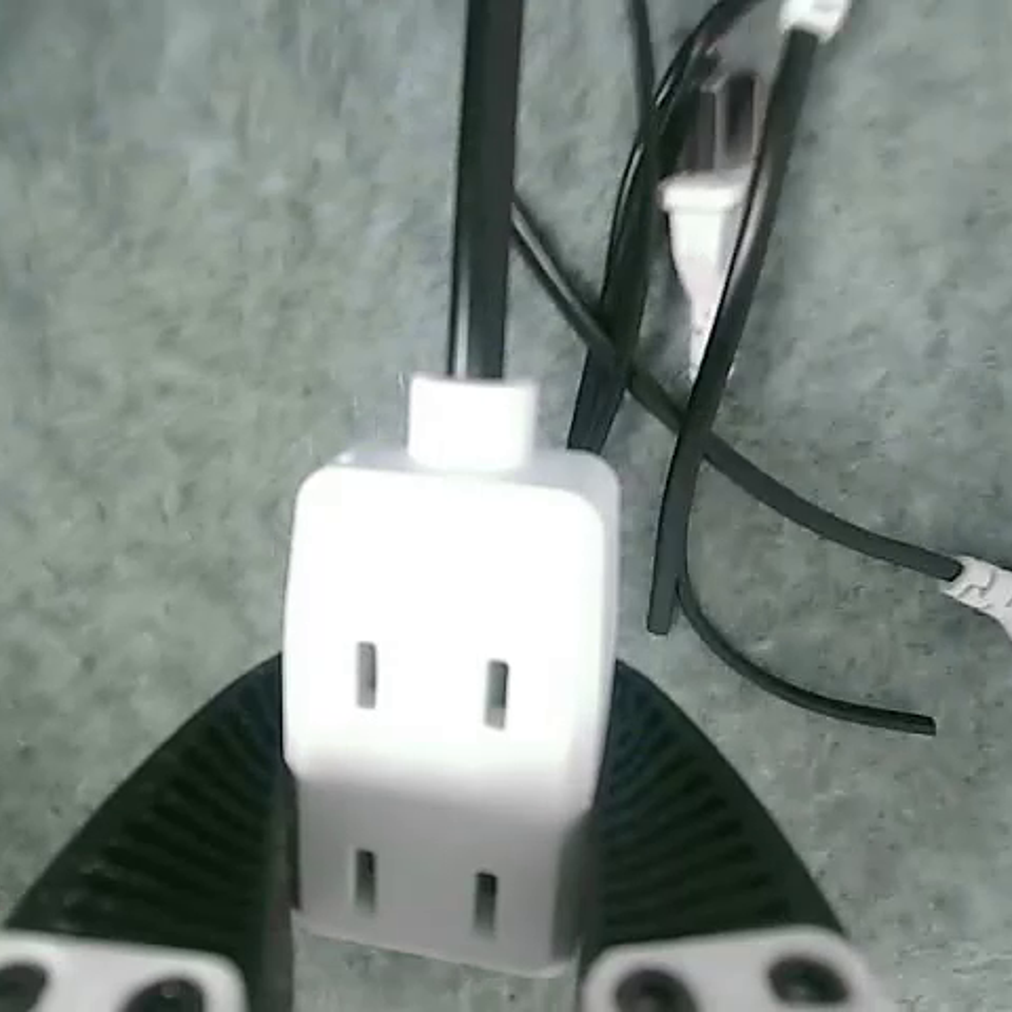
The estimated depth of the white plastic outlet socket at (450, 610) from the camera is 10 centimeters.
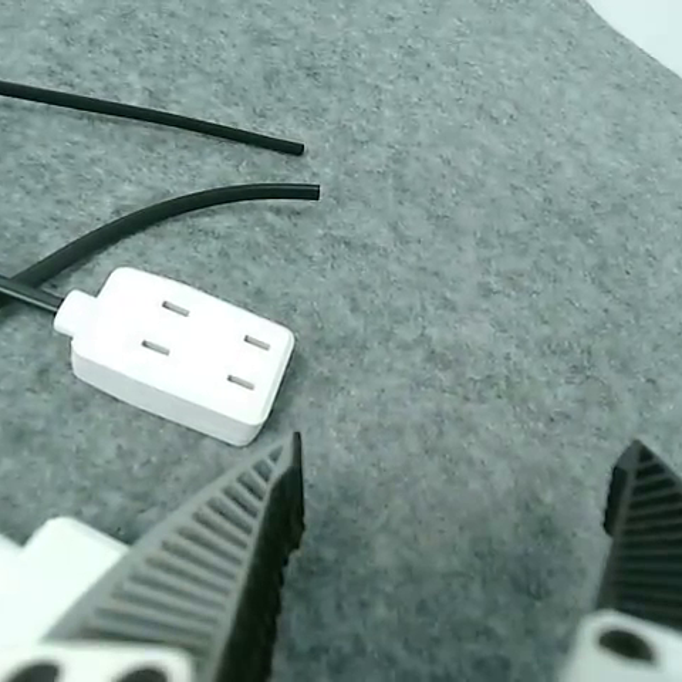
The estimated depth of the white outlet socket at (181, 348) from the camera is 16 centimeters.
